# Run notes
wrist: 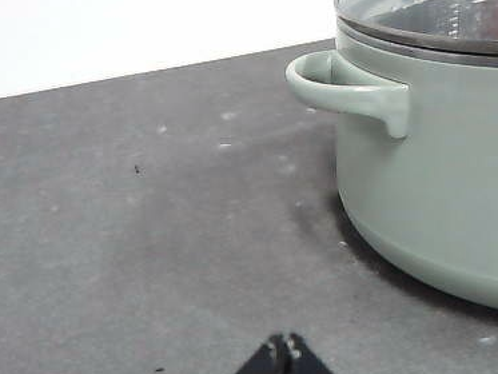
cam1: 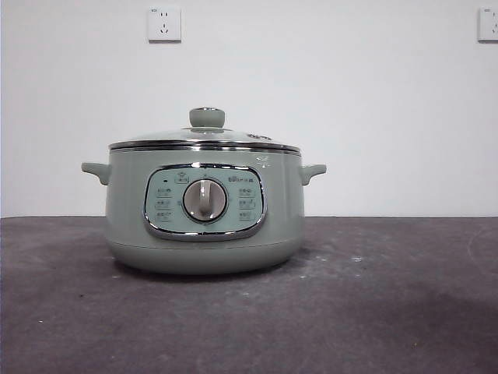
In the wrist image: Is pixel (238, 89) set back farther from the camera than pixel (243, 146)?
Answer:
yes
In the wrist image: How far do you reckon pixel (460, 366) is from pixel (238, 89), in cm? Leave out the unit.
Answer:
45.5
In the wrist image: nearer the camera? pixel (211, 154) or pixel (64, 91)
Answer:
pixel (211, 154)
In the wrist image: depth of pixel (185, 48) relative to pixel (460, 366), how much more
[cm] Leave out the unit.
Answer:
51.8
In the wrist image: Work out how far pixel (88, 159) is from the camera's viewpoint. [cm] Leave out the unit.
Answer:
55.9
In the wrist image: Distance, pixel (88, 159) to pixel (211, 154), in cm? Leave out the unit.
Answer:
11.4
